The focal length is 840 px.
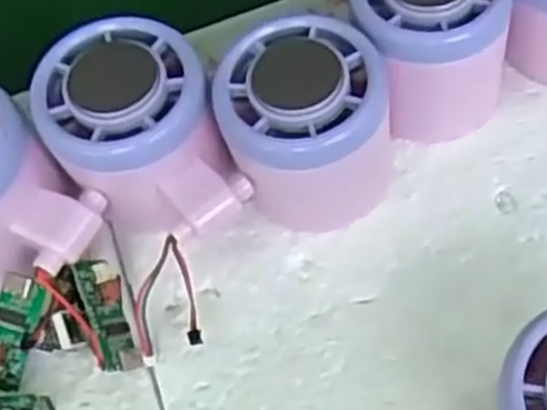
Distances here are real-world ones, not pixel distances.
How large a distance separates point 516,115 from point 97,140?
15.3cm

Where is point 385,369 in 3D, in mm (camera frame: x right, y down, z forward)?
(37, 54, 276)

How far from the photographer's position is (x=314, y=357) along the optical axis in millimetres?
283

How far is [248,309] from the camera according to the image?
0.297 metres

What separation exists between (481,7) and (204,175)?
4.30 inches

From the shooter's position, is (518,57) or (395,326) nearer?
(395,326)

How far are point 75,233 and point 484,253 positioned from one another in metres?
0.137

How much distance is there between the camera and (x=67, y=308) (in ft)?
0.941

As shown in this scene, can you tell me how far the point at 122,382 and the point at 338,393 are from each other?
0.073 m

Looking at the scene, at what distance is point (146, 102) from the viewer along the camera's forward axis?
0.278m

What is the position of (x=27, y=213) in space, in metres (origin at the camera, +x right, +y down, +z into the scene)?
(-0.079, 0.003, 0.288)

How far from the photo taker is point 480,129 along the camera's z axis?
0.315 meters

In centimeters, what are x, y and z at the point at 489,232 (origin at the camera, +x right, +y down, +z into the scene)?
(7.7, 1.0, 29.3)

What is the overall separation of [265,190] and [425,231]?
61 mm

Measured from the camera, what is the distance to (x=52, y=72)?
289 millimetres

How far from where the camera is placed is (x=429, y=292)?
0.286 m

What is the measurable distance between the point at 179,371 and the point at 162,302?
0.027 meters

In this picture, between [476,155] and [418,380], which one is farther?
[476,155]

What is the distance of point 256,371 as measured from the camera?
0.935 feet

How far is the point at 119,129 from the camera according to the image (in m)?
0.278
